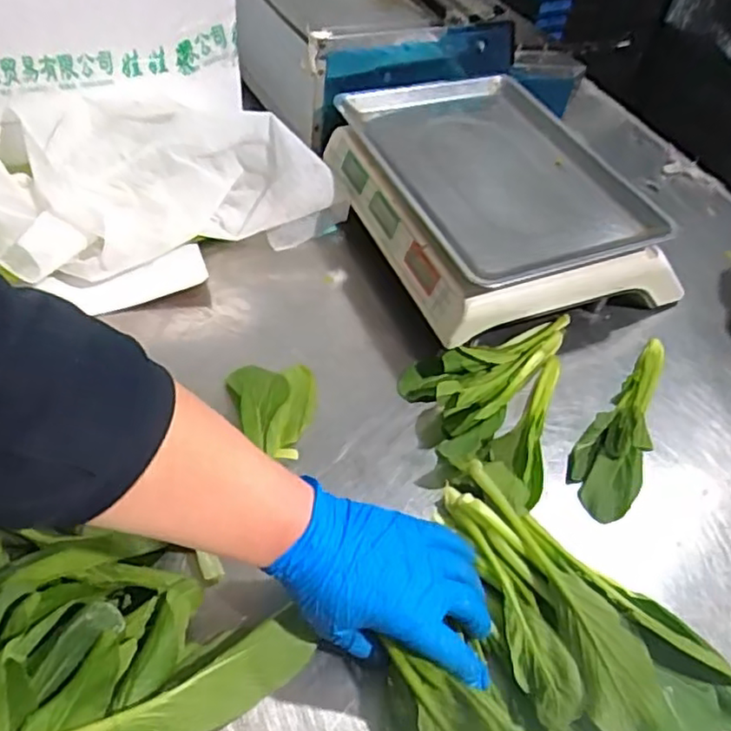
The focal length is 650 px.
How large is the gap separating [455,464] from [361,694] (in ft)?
0.677

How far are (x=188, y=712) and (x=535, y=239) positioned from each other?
0.500m

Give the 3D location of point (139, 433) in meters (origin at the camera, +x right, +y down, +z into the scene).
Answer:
(-0.107, 0.032, 0.309)

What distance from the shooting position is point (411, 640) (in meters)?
0.411

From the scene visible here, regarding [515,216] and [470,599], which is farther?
[515,216]

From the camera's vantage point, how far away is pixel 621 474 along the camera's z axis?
58.3 cm

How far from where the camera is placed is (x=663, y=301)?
71.7cm

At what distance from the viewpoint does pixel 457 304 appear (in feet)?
1.978

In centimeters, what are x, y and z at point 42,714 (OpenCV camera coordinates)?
(-19.2, 20.8, 38.8)

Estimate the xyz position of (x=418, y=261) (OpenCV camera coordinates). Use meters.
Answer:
(0.053, -0.105, 0.660)

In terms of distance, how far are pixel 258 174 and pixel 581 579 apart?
52.8cm

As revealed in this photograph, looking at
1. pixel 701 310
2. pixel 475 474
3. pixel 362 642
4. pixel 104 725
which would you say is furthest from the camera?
pixel 701 310

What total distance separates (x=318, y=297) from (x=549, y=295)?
238mm

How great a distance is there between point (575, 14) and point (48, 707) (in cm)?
181.0

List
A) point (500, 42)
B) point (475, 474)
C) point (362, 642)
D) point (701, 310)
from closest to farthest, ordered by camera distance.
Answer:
point (362, 642) → point (475, 474) → point (701, 310) → point (500, 42)

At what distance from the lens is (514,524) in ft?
1.664

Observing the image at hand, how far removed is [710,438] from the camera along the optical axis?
2.139 ft

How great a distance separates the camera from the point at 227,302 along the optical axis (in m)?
0.687

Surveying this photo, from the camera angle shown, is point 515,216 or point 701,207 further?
point 701,207

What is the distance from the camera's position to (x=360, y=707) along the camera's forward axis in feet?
1.463

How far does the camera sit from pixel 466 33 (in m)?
0.802

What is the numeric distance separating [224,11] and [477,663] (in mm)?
665
